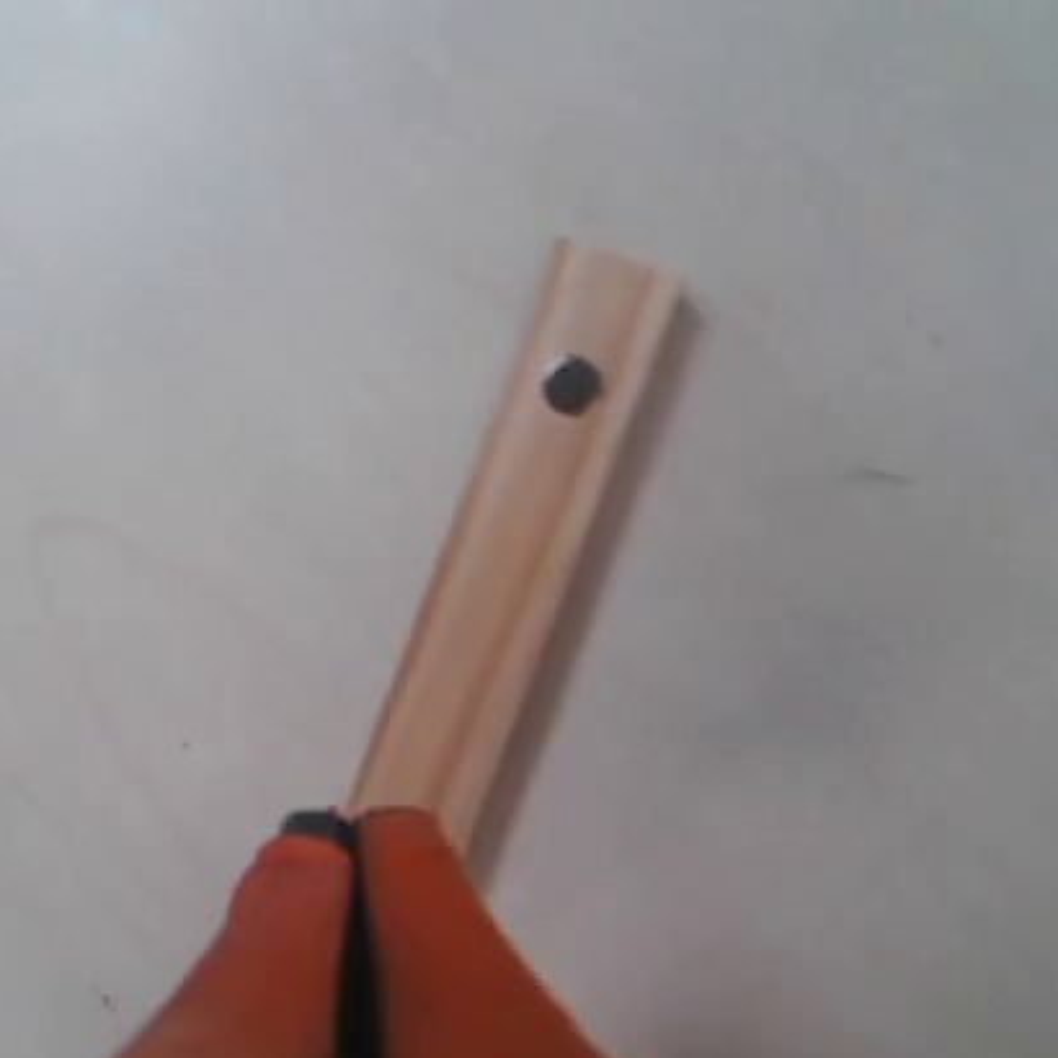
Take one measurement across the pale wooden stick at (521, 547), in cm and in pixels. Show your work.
Actual size ~ 1.7 cm
Edges: (453, 521), (573, 567)
Size in the image = sqrt((573 - 453)**2 + (567 - 521)**2) = 129 px
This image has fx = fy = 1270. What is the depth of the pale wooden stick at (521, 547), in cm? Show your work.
Depth = focal length * actual size / size in the image = 1270 * 1.7 / 129 = 16.7 cm
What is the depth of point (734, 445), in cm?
17.0
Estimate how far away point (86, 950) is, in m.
0.193
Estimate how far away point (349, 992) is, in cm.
9.5
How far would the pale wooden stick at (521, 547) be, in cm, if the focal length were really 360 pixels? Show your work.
Depth = focal length * actual size / size in the image = 360 * 1.7 / 129 = 4.7 cm
